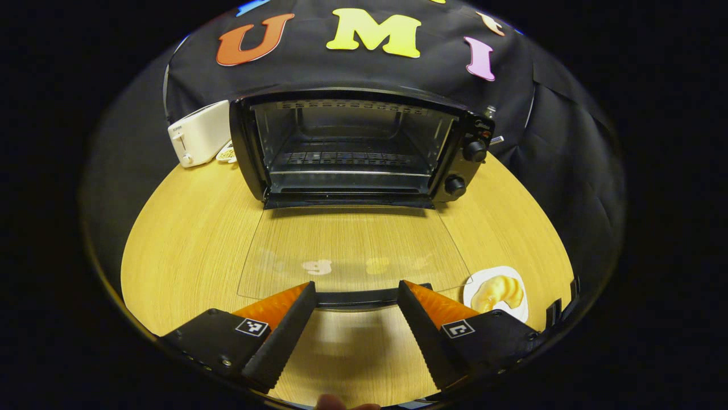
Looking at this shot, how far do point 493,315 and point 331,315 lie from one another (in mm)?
147

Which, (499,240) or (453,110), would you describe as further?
(499,240)

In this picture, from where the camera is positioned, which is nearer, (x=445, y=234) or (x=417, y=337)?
(x=417, y=337)

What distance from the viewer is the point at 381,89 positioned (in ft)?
0.484

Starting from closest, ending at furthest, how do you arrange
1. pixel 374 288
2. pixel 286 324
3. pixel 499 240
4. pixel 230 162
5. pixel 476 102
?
pixel 286 324 → pixel 374 288 → pixel 499 240 → pixel 230 162 → pixel 476 102

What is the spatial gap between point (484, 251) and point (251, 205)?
36.7 cm

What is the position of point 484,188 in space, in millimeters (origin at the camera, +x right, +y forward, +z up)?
(266, 334, 53)

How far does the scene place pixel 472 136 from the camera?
6.84 inches

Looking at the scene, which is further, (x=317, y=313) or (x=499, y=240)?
(x=499, y=240)

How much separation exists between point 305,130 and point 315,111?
0.178ft

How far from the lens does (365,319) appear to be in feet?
0.501

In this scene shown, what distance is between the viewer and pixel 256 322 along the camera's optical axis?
0.066 m

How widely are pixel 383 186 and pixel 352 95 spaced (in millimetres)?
152

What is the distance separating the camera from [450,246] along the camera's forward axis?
225 mm

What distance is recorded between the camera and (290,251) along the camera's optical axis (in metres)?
0.202

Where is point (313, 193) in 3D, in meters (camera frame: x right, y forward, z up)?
(-0.069, 0.240, 0.024)

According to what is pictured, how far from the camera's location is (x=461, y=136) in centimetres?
17.8

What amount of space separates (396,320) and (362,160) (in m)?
0.266

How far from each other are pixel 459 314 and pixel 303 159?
0.303m

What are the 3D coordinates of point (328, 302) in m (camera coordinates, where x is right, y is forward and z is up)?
(-0.033, 0.151, -0.101)

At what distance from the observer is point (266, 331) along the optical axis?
0.201ft

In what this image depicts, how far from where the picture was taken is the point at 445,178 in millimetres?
228

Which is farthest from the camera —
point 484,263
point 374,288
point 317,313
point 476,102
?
point 476,102
